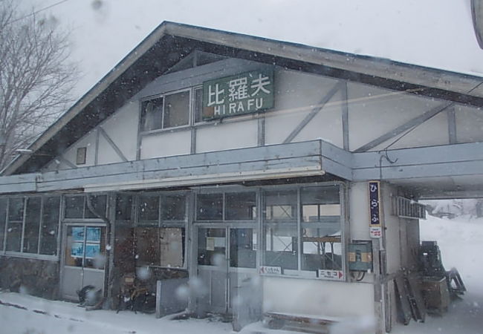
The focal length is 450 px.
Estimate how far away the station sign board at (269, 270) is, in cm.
818.0
